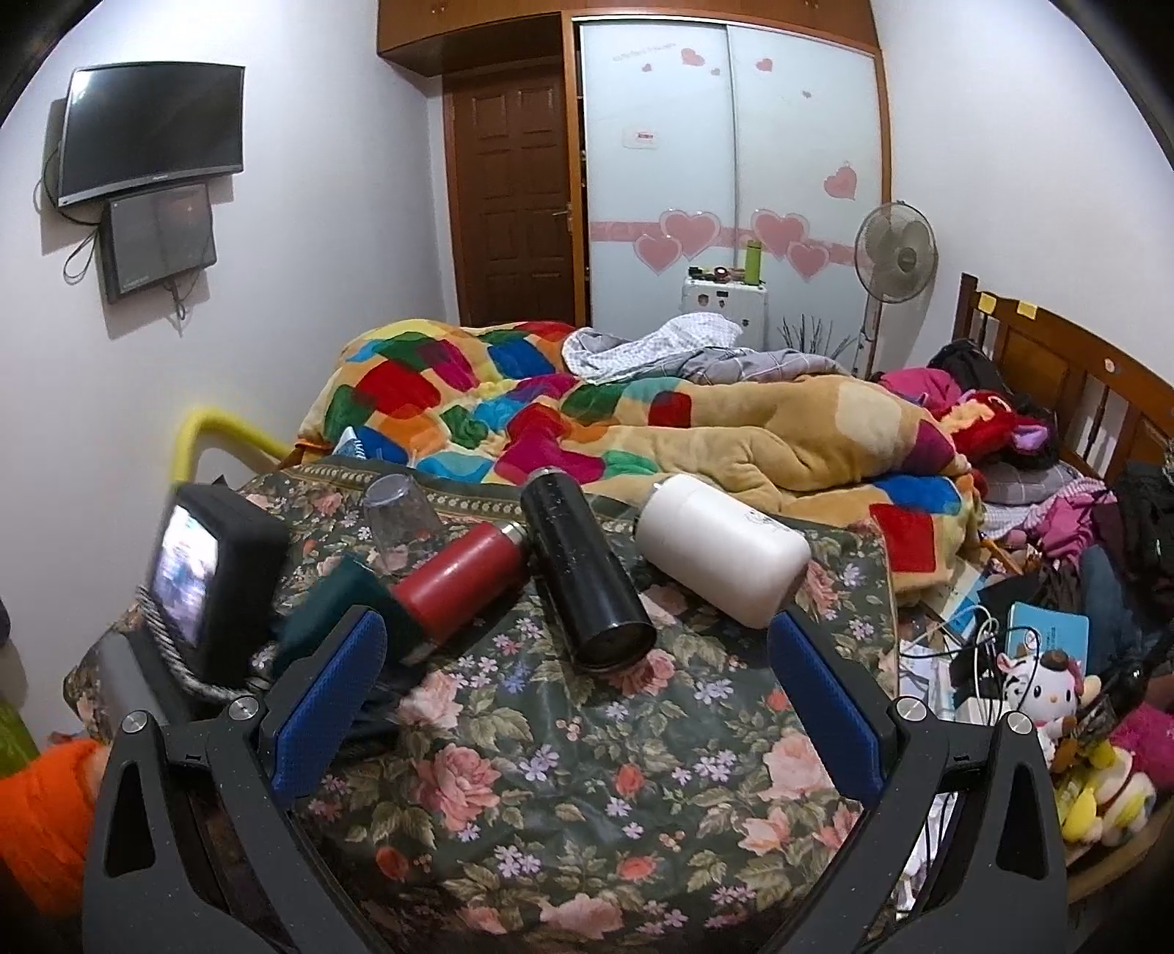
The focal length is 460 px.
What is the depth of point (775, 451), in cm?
66.0
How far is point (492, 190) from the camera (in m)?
2.368
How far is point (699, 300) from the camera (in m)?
1.706
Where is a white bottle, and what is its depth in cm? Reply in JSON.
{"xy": [715, 544], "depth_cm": 32.8}
